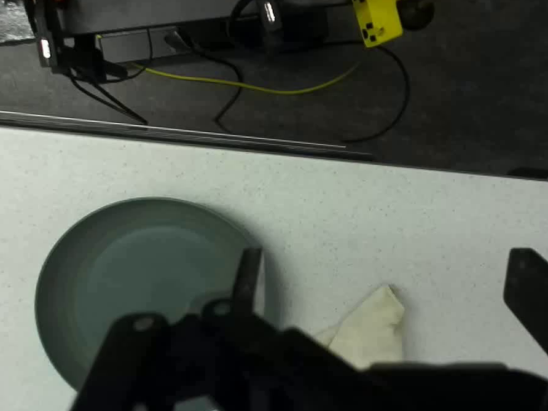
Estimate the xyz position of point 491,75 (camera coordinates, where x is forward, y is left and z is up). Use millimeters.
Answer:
(1245, -615, 366)

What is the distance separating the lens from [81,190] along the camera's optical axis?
0.48 m

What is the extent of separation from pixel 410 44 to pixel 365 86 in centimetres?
16.4

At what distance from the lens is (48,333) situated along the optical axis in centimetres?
49.2

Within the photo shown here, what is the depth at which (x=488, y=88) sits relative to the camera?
125.2 centimetres

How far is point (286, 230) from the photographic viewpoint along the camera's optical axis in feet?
1.61

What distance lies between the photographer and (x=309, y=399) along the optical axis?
8.0cm

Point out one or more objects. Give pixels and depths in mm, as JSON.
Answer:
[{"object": "towel", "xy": [370, 333], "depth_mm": 477}]

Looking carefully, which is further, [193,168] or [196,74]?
[196,74]

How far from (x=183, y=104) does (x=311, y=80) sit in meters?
0.37

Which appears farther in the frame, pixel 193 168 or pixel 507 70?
pixel 507 70

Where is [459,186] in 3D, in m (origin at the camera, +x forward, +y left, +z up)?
(0.479, -0.201, 0.021)

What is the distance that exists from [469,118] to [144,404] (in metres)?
1.35

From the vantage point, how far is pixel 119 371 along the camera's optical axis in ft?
0.31

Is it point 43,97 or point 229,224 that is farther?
point 43,97

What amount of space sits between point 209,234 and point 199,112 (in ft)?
2.86

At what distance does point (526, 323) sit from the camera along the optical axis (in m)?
0.14

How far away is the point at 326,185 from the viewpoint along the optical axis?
0.48 meters
